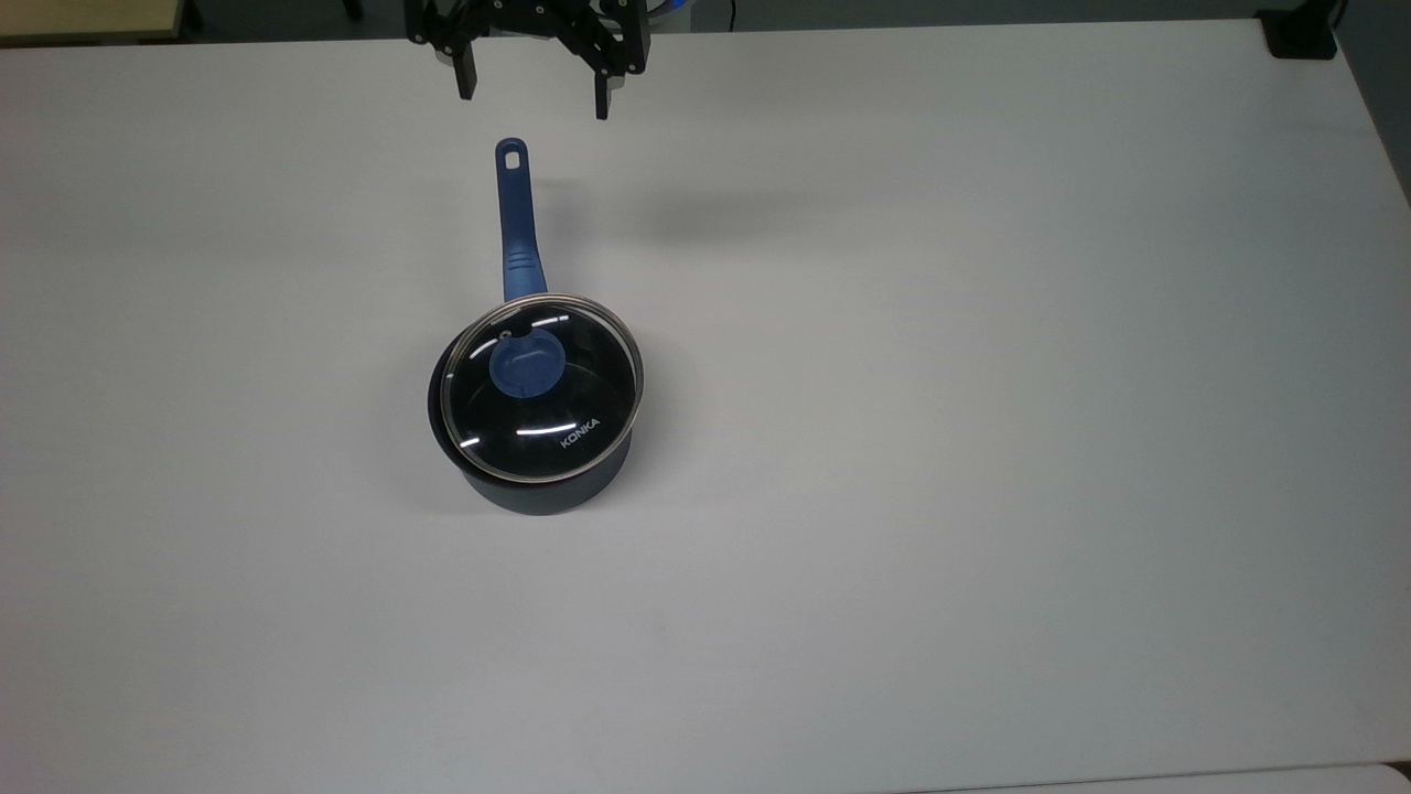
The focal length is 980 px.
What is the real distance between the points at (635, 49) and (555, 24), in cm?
5.1
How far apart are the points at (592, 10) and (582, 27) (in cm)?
1.3
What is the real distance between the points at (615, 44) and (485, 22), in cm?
8.2
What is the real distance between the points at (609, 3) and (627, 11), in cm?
1.5
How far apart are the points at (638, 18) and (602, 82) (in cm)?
5.2
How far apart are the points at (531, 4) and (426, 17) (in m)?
0.07
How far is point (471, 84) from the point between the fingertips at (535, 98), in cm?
4.3
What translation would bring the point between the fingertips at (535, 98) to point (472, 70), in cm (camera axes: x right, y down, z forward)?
-4.1, -1.8, -0.6
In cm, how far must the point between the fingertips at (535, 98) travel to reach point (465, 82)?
4.7
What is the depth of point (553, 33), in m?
0.60
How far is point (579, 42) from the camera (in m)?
0.60
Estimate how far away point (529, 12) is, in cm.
59.5
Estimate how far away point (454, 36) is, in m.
0.62
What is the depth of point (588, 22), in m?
0.61
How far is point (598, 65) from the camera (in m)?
0.62
